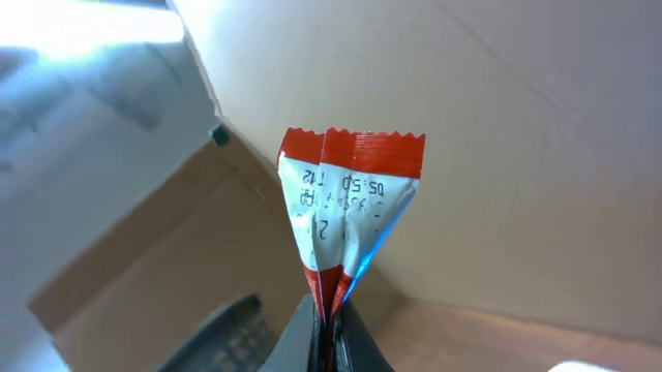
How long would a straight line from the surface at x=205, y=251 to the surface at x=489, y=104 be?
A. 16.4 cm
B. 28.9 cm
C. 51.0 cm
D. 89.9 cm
D
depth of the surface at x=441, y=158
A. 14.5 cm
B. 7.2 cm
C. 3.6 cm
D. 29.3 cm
D
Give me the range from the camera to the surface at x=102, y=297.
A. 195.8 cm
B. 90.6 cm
B
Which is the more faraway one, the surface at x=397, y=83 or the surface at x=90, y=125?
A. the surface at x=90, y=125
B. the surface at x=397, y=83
A
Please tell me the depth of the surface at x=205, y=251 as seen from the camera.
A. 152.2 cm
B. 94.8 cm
B
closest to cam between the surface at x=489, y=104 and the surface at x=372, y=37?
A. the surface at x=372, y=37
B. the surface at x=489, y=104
B
